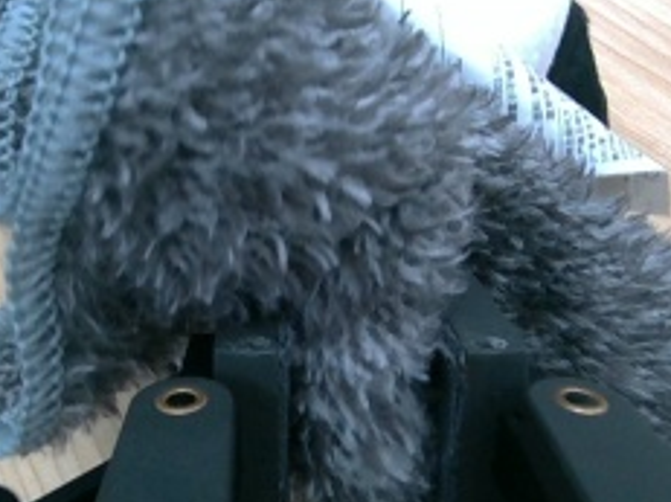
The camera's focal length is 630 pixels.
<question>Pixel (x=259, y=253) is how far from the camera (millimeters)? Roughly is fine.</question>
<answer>81</answer>
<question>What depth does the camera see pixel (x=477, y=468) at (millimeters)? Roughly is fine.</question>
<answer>80</answer>
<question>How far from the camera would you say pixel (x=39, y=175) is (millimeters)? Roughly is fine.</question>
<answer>75</answer>
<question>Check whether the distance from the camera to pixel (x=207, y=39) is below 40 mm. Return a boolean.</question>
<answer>false</answer>
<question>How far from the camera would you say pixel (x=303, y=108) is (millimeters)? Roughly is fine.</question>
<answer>78</answer>
